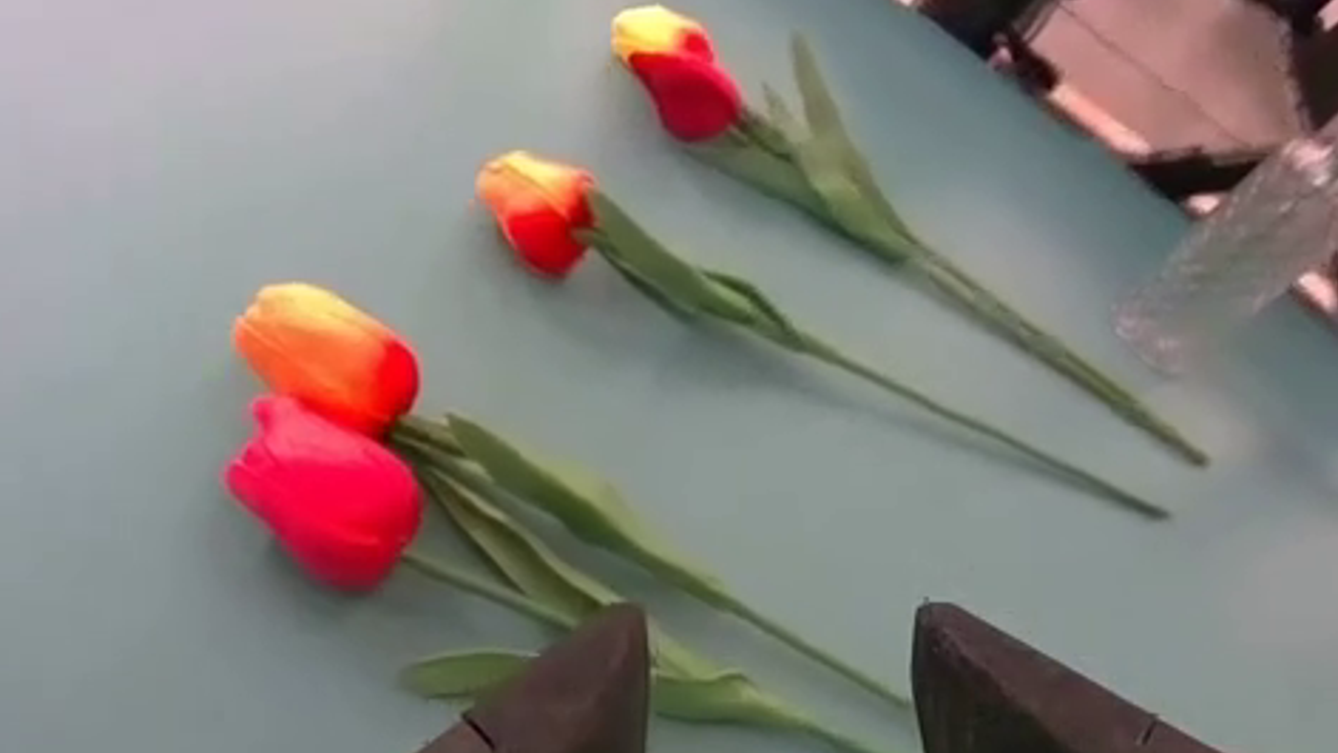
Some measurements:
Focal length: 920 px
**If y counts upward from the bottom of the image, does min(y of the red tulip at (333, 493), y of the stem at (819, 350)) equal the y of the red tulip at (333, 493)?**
yes

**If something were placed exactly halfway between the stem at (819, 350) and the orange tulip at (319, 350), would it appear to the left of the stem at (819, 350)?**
yes

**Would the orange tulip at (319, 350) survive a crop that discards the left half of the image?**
no

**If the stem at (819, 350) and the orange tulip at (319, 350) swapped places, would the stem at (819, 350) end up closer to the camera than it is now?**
yes

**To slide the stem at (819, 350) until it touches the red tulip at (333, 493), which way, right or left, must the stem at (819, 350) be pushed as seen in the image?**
left

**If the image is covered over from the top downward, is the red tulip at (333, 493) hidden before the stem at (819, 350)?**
no

